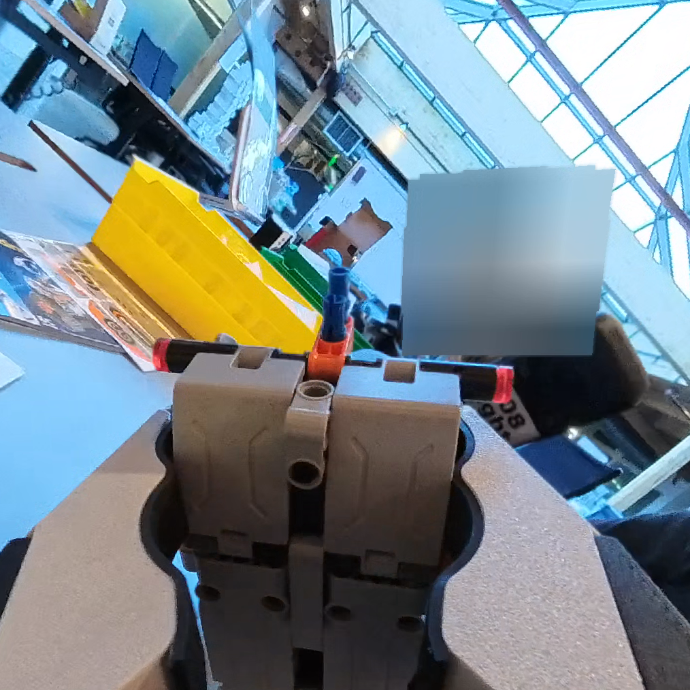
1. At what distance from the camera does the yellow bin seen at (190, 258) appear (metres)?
That's 0.620m.
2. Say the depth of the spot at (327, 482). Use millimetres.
The camera is 104mm from the spot at (327, 482).
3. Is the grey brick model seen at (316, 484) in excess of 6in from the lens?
no
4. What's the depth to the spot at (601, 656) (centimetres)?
The spot at (601, 656) sits about 6.5cm away.
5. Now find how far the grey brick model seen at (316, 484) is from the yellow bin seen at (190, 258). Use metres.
~0.555m
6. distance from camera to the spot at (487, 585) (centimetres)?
Somewhere near 7.6cm.
